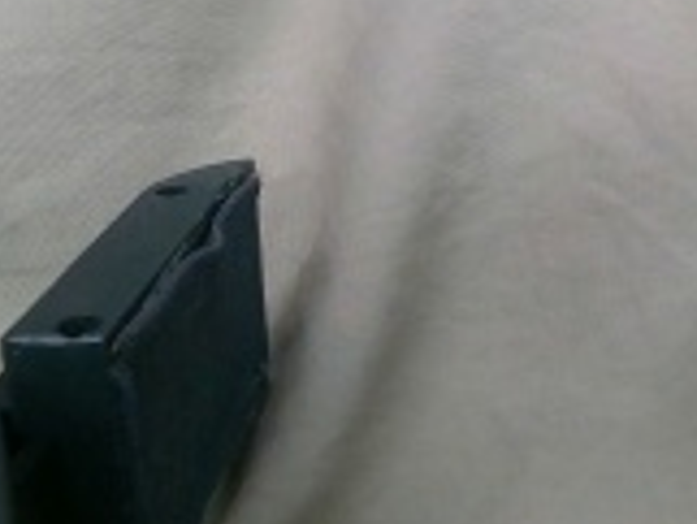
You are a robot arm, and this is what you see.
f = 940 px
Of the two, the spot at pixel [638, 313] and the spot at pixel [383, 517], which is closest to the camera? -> the spot at pixel [383, 517]
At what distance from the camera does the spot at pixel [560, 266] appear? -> 13.3 cm
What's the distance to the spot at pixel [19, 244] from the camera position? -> 13.6 cm
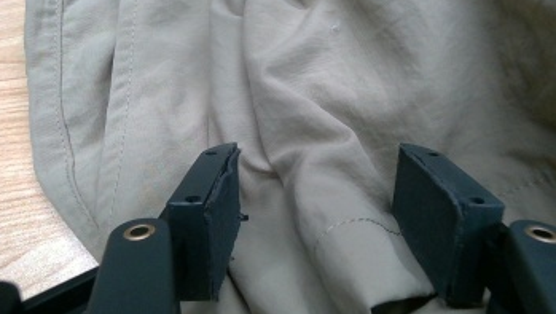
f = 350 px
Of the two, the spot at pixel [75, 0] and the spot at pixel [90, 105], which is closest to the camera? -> the spot at pixel [90, 105]
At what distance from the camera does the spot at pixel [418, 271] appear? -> 8.2 cm
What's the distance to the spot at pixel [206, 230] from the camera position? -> 7.0 cm
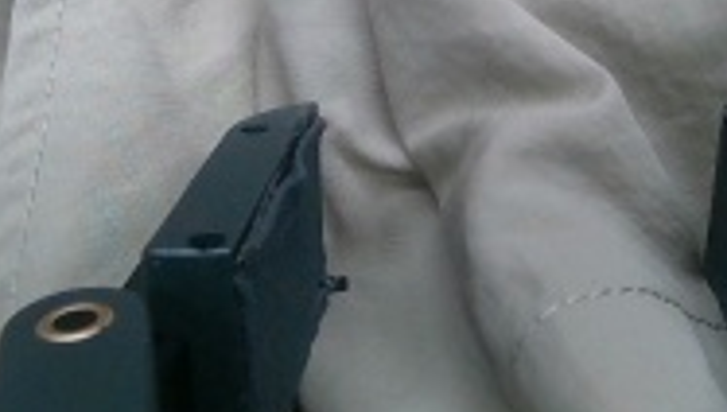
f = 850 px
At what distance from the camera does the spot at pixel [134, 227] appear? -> 9.9 cm
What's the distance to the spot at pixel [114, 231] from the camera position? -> 9.9 cm
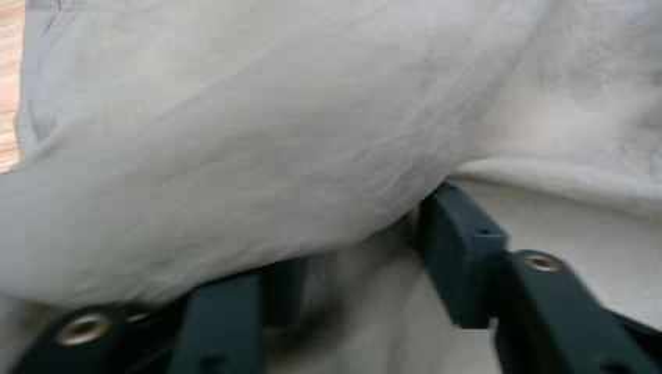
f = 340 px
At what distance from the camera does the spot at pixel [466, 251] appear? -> 7.0 cm
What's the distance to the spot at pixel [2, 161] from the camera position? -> 12.0 cm
